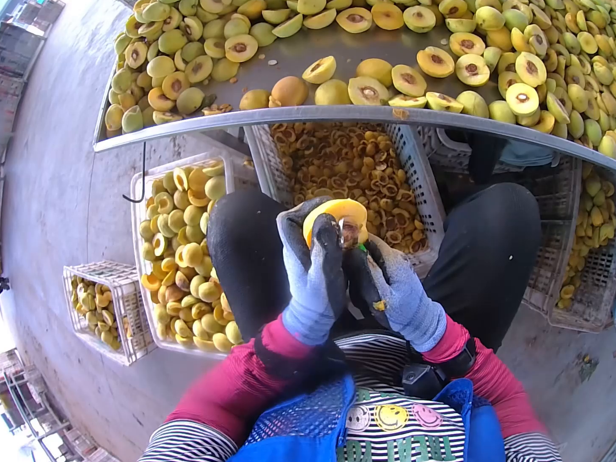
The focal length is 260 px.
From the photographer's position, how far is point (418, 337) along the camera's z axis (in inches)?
9.61

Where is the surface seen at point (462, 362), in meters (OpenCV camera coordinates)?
(0.175, 0.151, 0.231)

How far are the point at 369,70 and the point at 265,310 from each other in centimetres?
39.4

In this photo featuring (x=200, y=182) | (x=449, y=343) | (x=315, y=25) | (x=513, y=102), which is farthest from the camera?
(x=200, y=182)

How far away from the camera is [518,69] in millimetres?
260

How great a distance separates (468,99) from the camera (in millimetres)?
305

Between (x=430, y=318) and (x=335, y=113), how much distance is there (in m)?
0.284

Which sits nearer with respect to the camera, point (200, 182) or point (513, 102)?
point (513, 102)

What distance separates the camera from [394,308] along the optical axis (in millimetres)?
231

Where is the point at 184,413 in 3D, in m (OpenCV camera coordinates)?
(-0.145, 0.213, 0.222)

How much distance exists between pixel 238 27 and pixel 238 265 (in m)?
0.435

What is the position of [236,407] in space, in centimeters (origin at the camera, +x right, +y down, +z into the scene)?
(-9.0, 21.8, 25.8)

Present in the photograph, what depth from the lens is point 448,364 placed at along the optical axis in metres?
0.237

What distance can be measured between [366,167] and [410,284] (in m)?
0.501

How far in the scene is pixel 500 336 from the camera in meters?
0.289

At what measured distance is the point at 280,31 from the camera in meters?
0.360

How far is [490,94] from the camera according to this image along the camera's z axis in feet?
1.140

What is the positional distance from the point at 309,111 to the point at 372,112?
3.48 inches

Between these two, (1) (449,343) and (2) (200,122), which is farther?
(2) (200,122)

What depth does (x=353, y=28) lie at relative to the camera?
347 mm

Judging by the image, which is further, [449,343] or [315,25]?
[315,25]

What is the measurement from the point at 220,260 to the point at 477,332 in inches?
14.94

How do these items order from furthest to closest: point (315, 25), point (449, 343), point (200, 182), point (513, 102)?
point (200, 182)
point (315, 25)
point (513, 102)
point (449, 343)
